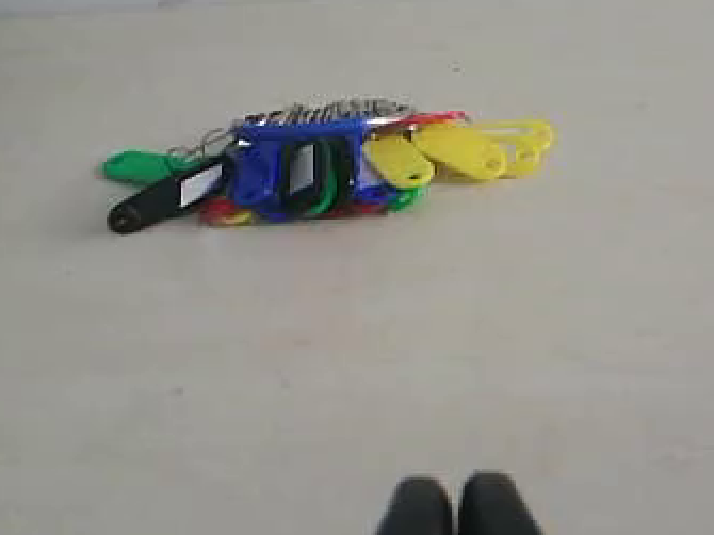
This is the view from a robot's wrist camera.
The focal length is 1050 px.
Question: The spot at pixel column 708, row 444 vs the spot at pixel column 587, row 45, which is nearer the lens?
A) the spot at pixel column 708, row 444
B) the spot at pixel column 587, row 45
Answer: A

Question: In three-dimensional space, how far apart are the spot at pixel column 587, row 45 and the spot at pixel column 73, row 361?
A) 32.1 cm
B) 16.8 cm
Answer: A

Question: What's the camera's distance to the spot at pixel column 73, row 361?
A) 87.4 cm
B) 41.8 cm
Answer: B

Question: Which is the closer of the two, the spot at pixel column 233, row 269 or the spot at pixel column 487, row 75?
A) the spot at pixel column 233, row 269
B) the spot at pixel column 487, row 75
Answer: A

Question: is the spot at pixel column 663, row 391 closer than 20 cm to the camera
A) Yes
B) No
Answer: B

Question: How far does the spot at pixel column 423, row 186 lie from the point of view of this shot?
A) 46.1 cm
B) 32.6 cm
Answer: A

